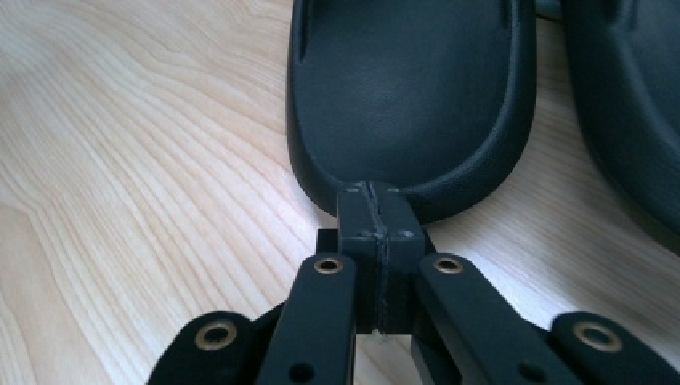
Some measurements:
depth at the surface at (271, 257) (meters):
0.132
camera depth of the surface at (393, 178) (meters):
0.099
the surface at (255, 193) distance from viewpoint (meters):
0.149
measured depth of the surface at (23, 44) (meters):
0.277
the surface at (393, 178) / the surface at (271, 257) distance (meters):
0.060
